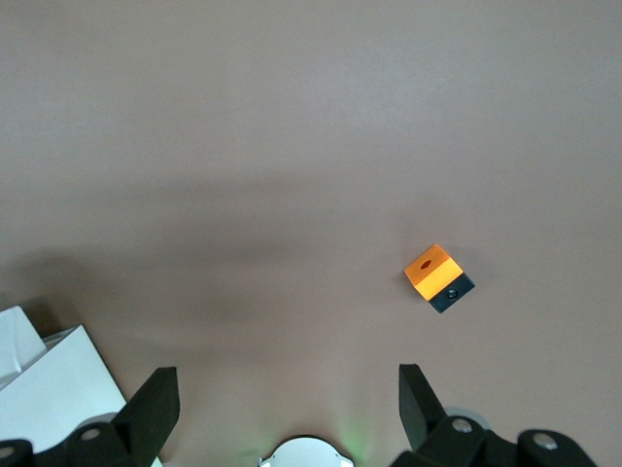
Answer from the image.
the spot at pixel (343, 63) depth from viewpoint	0.564 m
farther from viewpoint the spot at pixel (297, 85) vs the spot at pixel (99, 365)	the spot at pixel (99, 365)
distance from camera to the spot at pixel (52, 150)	0.601 m
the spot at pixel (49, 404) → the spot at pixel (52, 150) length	0.393 m
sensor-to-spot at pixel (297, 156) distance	0.601 m
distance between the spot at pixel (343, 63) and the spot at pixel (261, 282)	0.379 m
